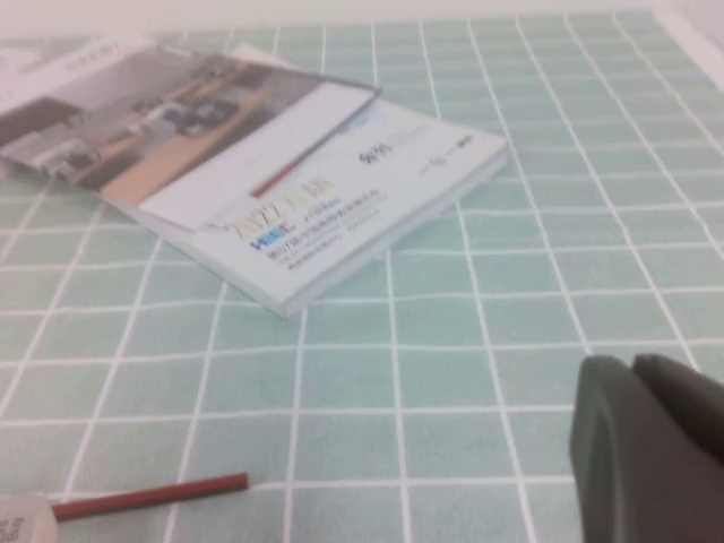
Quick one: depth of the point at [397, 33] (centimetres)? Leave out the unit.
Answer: 69.9
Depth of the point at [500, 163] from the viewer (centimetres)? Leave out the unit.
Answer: 47.6
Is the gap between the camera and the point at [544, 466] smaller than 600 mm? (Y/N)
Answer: Y.
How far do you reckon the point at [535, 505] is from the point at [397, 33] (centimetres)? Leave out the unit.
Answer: 54.4
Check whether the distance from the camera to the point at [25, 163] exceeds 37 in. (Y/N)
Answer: N.
